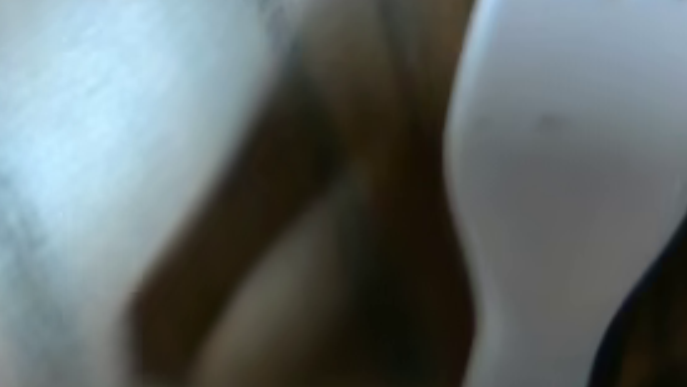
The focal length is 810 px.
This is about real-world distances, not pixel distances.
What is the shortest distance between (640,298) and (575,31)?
0.032 m

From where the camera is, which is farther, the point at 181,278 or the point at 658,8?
the point at 181,278

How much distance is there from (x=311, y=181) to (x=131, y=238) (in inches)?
1.00

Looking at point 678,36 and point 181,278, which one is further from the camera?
point 181,278

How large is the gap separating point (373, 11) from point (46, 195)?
48 mm

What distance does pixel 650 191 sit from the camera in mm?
90

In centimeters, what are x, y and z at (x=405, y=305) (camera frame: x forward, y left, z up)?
(10.1, -0.8, -1.4)

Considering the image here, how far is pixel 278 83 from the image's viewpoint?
3.65 inches

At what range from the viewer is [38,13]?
93mm

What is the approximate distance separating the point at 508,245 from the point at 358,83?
26 mm

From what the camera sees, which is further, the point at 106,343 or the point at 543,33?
the point at 106,343

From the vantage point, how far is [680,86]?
0.086m

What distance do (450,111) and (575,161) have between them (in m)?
0.015

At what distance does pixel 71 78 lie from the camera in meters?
0.096

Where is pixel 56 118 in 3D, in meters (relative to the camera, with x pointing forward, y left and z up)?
(0.098, 0.035, 0.009)

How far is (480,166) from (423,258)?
0.045ft

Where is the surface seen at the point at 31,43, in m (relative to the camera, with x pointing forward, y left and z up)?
(0.095, 0.037, 0.018)

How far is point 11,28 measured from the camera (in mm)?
94

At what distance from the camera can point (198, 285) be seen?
0.104 m

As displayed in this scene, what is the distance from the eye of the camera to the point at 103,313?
10.8 centimetres

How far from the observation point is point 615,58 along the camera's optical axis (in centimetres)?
8.5
